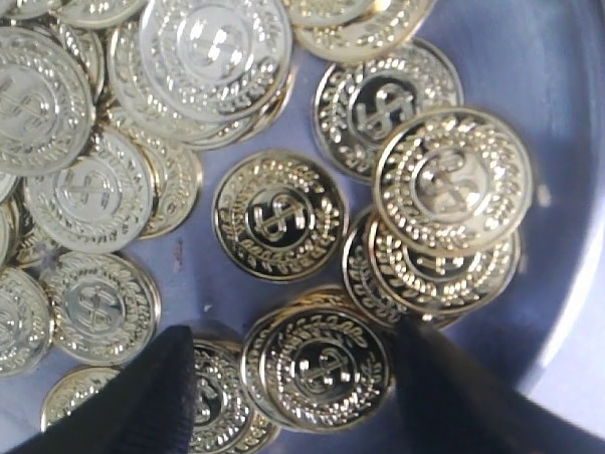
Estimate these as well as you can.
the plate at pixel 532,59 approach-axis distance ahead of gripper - 1.1 centimeters.
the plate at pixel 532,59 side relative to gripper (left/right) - Right.
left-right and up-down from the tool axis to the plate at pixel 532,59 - Right 5.1 centimeters, up 6.9 centimeters.
